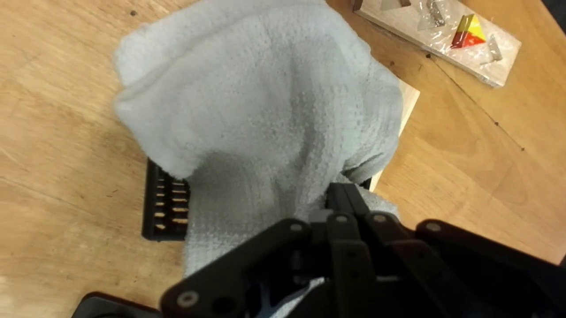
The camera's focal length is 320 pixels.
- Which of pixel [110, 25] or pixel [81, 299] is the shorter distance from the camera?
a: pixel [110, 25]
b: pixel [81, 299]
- a
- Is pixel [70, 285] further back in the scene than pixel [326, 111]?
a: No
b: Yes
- b
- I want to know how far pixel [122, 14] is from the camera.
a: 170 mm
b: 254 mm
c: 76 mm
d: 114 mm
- b
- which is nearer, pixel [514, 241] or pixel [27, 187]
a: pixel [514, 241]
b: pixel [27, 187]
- b
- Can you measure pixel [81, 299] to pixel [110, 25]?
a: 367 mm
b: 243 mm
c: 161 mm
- b
